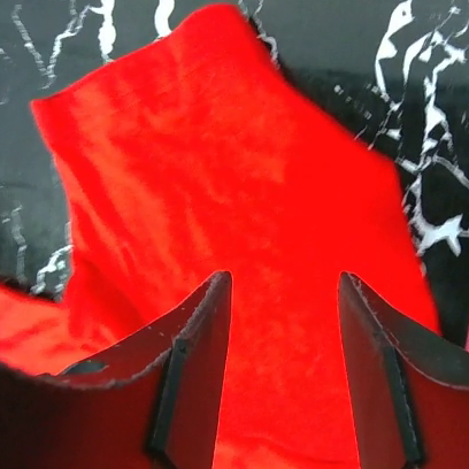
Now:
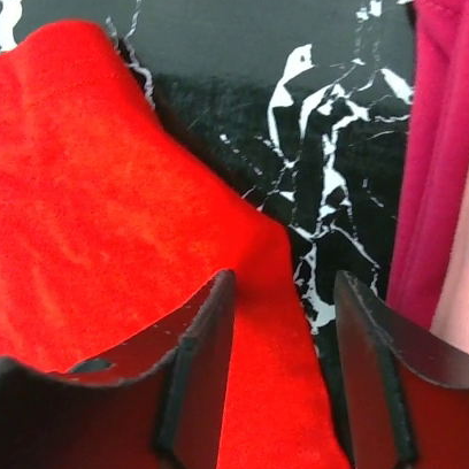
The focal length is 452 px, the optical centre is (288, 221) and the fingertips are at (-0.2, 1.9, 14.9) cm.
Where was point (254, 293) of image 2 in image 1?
[365, 222]
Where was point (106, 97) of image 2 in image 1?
[242, 63]
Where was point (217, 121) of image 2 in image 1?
[332, 75]
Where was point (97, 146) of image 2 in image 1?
[235, 105]
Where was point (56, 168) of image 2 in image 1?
[204, 125]
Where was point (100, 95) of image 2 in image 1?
[237, 63]
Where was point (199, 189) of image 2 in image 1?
[319, 133]
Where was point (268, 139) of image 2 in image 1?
[376, 87]
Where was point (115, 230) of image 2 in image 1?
[251, 173]
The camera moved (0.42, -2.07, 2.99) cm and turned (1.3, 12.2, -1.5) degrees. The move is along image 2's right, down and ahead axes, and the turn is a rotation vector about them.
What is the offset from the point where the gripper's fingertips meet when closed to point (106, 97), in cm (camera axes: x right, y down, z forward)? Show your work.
In image 1: (242, 63)
Lens distortion: small
Corrected for the turn = (242, 63) rotated by (-1.3, -12.2, 1.5) degrees = (146, 65)
Parallax in x = 146 − 106 = 40 px
Pixels from centre = 146 − 288 = -142 px
Depth = (focal length × move right − pixels from centre × move ahead) / parallax = (452 × 0.42 − (-142) × 2.99) / 40 = (189.84 − (-424.58)) / 40 = 614.42 / 40 = 15.4 cm
Right of the camera = (x − centre x) × depth / focal length = (106 − 288) × 15.4 / 452 = -6.2 cm
Down from the camera = (y − centre y) × depth / focal length = (97 − 221) × 15.4 / 452 = -4.2 cm
Offset = (right, down, depth) − fingertips = (-6.2, -4.2, 15.4) − (-0.2, 1.9, 14.9) = (-6.0, -6.1, 0.5) cm
Is that point where the fingertips would close? no
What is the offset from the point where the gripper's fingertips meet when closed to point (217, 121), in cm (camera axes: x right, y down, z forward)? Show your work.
In image 1: (332, 75)
Lens distortion: small
Corrected for the turn = (332, 75) rotated by (-1.3, -12.2, 1.5) degrees = (239, 86)
Parallax in y = 86 − 121 = -35 px
Pixels from centre = 86 − 221 = -135 px
Depth = (focal length × move down − pixels from centre × move ahead) / parallax = (452 × (-2.07) − (-135) × 2.99) / (-35) = (-935.64 − (-403.65)) / (-35) = -531.99 / (-35) = 15.2 cm
Right of the camera = (x − centre x) × depth / focal length = (217 − 288) × 15.2 / 452 = -2.4 cm
Down from the camera = (y − centre y) × depth / focal length = (121 − 221) × 15.2 / 452 = -3.4 cm
Offset = (right, down, depth) − fingertips = (-2.4, -3.4, 15.2) − (-0.2, 1.9, 14.9) = (-2.2, -5.3, 0.3) cm
Is that point where the fingertips would close? no
